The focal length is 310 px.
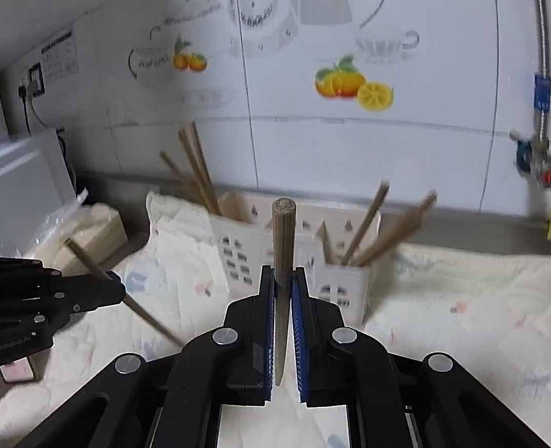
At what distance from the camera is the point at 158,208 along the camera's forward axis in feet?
1.74

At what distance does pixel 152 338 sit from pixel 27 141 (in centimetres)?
45.9

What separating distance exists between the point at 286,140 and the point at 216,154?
0.414 ft

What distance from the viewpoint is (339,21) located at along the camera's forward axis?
0.31 metres

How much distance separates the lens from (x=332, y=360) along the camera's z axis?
0.246 ft

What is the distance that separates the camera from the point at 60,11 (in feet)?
1.14

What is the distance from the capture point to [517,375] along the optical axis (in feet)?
0.83

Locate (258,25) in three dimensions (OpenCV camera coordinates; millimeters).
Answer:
(-23, -257, 349)

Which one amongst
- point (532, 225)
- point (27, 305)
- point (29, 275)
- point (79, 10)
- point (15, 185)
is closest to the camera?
point (27, 305)

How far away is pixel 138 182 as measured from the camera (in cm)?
56.1

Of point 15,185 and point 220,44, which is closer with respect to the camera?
point 220,44

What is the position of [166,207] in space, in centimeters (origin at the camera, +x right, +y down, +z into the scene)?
(-18.9, -2.6, 51.8)

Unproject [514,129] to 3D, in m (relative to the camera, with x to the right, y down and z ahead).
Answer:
(0.294, -0.109, 0.288)

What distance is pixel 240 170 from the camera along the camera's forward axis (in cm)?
48.3

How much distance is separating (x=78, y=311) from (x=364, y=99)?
367 millimetres

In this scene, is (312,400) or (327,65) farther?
(327,65)

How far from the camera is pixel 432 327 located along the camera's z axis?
349mm

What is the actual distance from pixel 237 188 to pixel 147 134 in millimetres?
205

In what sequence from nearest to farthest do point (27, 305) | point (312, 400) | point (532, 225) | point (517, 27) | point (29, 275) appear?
point (312, 400) → point (27, 305) → point (29, 275) → point (517, 27) → point (532, 225)

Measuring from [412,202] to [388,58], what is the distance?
7.64 inches

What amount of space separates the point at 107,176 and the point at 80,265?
0.692ft

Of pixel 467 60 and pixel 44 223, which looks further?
pixel 44 223

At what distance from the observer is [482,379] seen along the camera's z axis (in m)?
0.27
